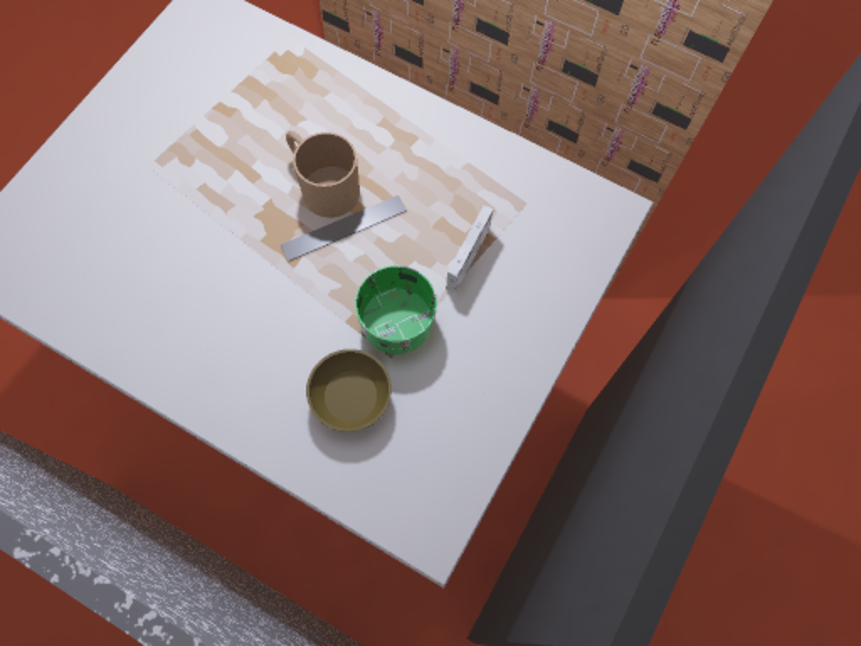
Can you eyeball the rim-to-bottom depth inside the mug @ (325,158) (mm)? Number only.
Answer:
76
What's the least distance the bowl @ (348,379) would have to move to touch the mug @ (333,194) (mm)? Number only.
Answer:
201
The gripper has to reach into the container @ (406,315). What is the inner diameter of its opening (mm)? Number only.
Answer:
96
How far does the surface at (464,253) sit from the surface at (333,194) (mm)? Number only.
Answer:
185
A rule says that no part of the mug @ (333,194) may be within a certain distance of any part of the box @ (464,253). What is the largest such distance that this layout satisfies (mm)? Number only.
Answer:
164
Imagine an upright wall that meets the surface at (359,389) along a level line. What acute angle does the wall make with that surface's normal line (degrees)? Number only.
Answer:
0
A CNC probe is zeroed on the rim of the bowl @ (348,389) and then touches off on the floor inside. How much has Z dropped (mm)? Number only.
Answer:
30
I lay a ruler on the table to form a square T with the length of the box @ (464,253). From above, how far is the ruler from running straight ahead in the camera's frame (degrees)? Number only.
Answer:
63
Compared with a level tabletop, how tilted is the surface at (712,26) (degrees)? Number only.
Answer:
90
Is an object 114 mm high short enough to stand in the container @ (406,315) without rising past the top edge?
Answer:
Nope.
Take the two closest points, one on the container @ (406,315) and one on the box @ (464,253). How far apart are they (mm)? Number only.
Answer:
28
